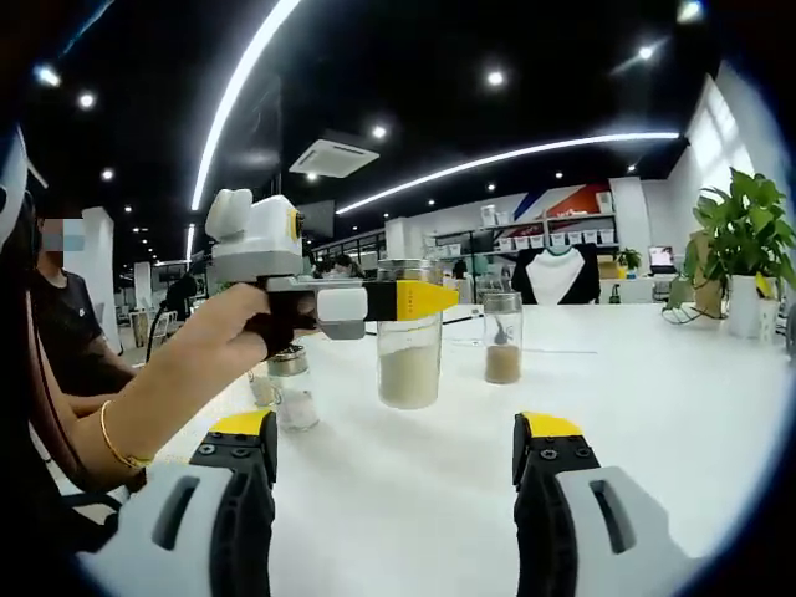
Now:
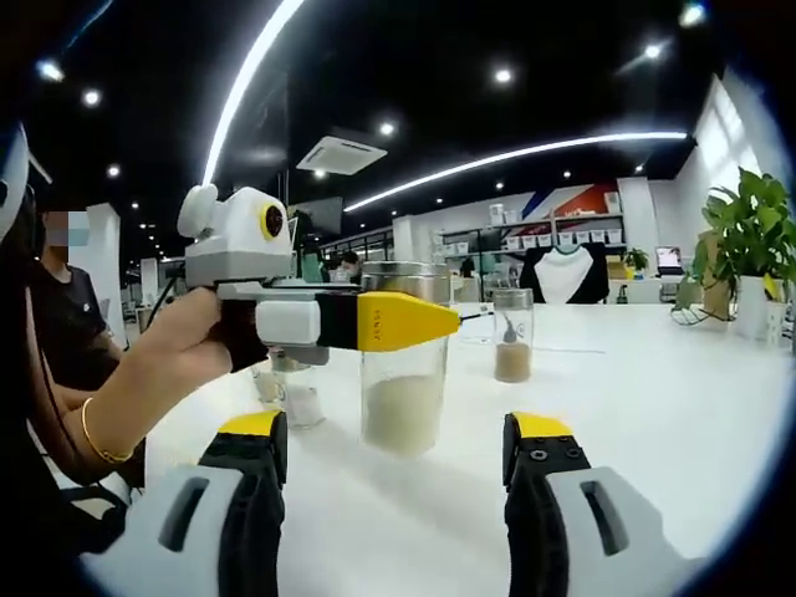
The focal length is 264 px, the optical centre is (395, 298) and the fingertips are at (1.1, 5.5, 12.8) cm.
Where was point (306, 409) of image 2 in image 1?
[301, 412]
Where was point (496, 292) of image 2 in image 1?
[487, 296]
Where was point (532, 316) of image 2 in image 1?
[522, 318]
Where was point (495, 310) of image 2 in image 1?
[485, 313]
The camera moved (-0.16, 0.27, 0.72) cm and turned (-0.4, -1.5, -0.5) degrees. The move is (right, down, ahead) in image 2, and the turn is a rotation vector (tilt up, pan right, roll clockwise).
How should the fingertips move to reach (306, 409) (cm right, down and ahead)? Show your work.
In image 1: (301, 412)
Lens distortion: too large to triangulate
Estimated depth ≈ 24.1 cm
Right of the camera ≈ -9.0 cm
Down from the camera ≈ 11.4 cm
From the fingertips = (right, down, depth) - fingertips = (-9.0, 11.4, 24.1) - (1.1, 5.5, 12.8) = (-10.1, 5.9, 11.3) cm
Would closing now pinch that exact spot? no
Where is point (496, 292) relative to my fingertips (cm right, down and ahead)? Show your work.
In image 1: (487, 296)
Lens distortion: small
Without the rotation = (487, 296) rotated by (0.4, 1.5, 0.5) degrees = (495, 295)
Parallax in y = 295 - 292 = 3 px, too small to triangulate
Estimated depth ≈ 32.7 cm
Right of the camera ≈ 13.3 cm
Down from the camera ≈ -0.7 cm
From the fingertips = (right, down, depth) - fingertips = (13.3, -0.7, 32.7) - (1.1, 5.5, 12.8) = (12.2, -6.2, 19.9) cm
Would closing now pinch that exact spot? no
